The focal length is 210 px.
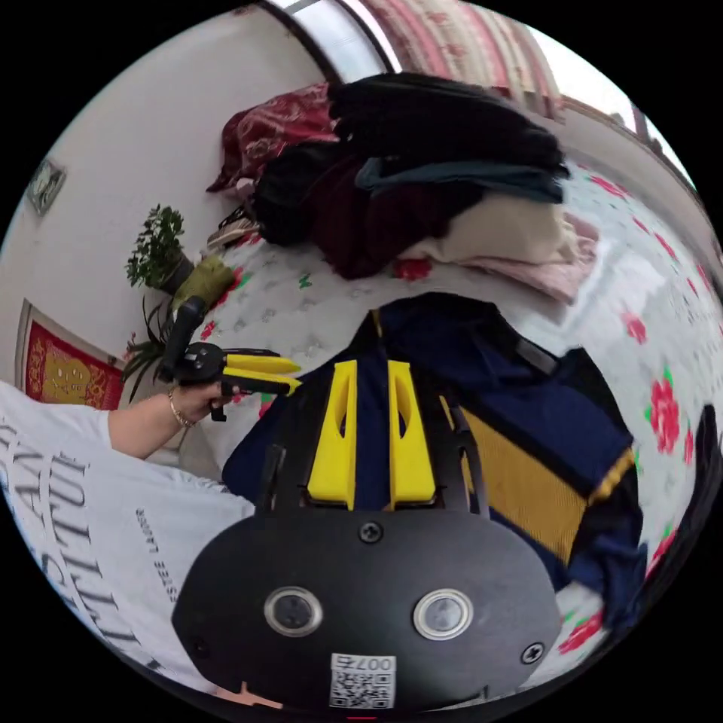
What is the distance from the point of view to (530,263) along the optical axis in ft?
1.002

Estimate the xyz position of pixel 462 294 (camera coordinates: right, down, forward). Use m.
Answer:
(0.198, -0.146, 0.385)

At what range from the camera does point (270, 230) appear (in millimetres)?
624

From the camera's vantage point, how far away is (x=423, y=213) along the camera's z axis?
344 mm

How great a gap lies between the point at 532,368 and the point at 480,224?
276 mm

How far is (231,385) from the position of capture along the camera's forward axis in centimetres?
24.6

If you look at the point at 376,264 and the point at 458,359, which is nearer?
the point at 458,359

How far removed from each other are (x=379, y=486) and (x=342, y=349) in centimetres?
26.1

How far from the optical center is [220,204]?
1.105 m

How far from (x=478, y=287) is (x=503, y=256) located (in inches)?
3.27

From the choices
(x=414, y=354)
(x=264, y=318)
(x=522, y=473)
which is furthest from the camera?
(x=264, y=318)

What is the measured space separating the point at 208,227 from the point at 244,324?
1.354 meters

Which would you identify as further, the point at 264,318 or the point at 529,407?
the point at 264,318

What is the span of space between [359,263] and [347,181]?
8.49 inches

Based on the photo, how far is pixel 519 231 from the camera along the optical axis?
26.9 cm

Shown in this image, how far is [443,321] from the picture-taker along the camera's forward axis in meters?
0.357

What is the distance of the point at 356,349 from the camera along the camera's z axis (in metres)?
0.401

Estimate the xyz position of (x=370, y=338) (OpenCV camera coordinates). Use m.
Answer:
(0.012, -0.055, 0.402)

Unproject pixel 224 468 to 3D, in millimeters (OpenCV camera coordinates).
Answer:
(-325, 236, 399)

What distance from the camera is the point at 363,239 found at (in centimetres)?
45.2

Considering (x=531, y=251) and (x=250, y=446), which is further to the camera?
(x=250, y=446)

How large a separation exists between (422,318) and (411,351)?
0.070 metres

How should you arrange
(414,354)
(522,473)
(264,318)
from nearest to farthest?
(522,473) → (414,354) → (264,318)
